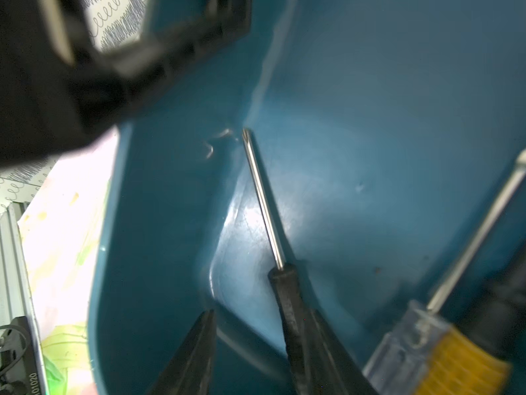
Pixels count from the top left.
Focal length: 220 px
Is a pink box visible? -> no
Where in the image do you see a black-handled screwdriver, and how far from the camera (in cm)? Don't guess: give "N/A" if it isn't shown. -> 286,303, 12 centimetres
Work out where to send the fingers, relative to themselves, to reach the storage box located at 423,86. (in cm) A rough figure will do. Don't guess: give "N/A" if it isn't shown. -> right: 7 centimetres / up: 8 centimetres / forward: 5 centimetres
